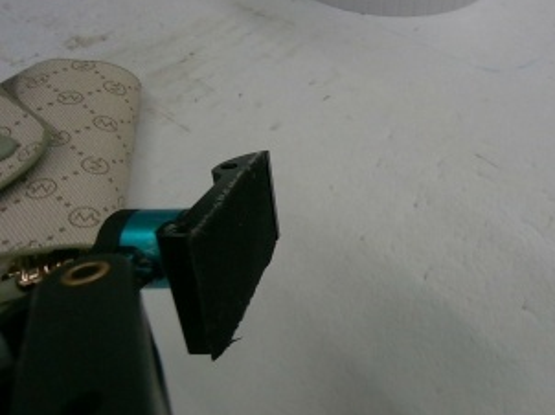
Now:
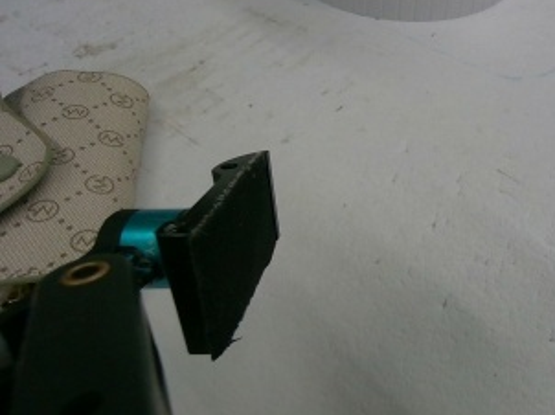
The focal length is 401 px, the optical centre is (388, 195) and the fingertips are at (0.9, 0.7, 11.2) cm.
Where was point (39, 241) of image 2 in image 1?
[38, 216]
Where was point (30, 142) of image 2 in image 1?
[27, 124]
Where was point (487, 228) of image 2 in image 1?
[466, 207]
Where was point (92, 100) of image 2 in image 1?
[86, 86]
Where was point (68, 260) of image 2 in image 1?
[67, 238]
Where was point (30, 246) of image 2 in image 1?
[30, 221]
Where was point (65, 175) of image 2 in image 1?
[61, 156]
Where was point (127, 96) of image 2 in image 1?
[120, 84]
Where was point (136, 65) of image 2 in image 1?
[128, 56]
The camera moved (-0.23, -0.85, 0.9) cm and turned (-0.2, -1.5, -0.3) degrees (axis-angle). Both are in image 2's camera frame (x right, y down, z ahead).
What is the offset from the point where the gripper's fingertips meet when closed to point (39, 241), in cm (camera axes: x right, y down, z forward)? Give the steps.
Match in image 1: (38, 216)
Lens distortion: small
With the camera's turn undone = (38, 216) rotated by (0.2, 1.5, 0.3) degrees = (56, 212)
Shift in y = 212 − 241 = -29 px
Pixels from centre = 212 − 195 = 17 px
Depth = (focal length × move down − pixels from centre × move ahead) / shift = (401 × (-0.85) − 17 × 0.9) / (-29) = (-340.85 − 15.3) / (-29) = -356.15 / (-29) = 12.3 cm
Right of the camera = (x − centre x) × depth / focal length = (39 − 388) × 12.3 / 401 = -10.7 cm
Down from the camera = (y − centre y) × depth / focal length = (241 − 195) × 12.3 / 401 = 1.4 cm
Offset = (right, down, depth) − fingertips = (-10.7, 1.4, 12.3) − (0.9, 0.7, 11.2) = (-11.6, 0.7, 1.1) cm
Between the fingers? no
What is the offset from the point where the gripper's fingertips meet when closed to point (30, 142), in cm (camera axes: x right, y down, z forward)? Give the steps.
Match in image 1: (27, 124)
Lens distortion: small
With the camera's turn undone = (27, 124) rotated by (0.2, 1.5, 0.3) degrees = (46, 122)
Shift in y = 122 − 142 = -20 px
Pixels from centre = 122 − 195 = -73 px
Depth = (focal length × move down − pixels from centre × move ahead) / shift = (401 × (-0.85) − (-73) × 0.9) / (-20) = (-340.85 − (-65.7)) / (-20) = -275.15 / (-20) = 13.8 cm
Right of the camera ≈ -12.5 cm
Down from the camera ≈ -1.9 cm
Offset = (right, down, depth) − fingertips = (-12.5, -1.9, 13.8) − (0.9, 0.7, 11.2) = (-13.4, -2.6, 2.6) cm
Between the fingers? no
